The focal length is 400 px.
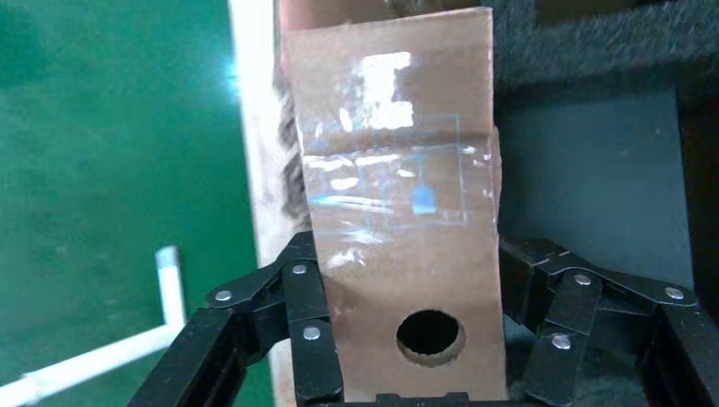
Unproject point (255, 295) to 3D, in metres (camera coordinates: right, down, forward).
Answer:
(-0.029, 0.026, 0.113)

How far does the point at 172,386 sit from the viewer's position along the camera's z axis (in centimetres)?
8.2

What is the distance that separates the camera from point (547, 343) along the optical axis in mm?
87

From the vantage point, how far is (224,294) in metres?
0.114

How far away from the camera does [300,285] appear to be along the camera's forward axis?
11.4 centimetres

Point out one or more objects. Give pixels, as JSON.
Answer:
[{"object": "cardboard box", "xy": [395, 205]}]

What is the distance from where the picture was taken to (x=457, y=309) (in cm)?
12.2

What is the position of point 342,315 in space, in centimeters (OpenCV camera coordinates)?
(-0.5, 3.5, 12.6)

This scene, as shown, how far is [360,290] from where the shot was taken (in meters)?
0.123

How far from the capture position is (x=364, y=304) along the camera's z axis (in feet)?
0.407

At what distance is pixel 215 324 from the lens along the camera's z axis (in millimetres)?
101
